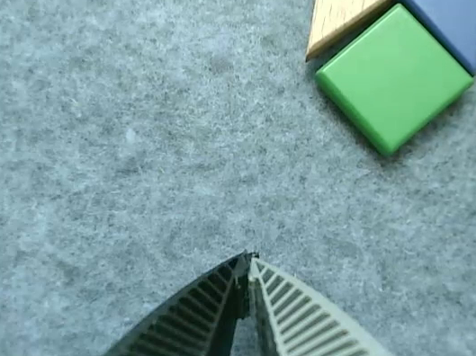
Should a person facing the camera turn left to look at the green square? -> yes
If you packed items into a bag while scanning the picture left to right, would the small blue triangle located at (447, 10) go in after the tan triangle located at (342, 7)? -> yes
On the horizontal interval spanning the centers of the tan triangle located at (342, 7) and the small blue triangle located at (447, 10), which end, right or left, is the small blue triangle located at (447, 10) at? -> right
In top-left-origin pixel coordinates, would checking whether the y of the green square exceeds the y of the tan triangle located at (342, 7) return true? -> yes
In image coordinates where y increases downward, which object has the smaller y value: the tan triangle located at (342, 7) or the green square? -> the tan triangle
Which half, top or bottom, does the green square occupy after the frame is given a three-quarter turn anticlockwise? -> bottom
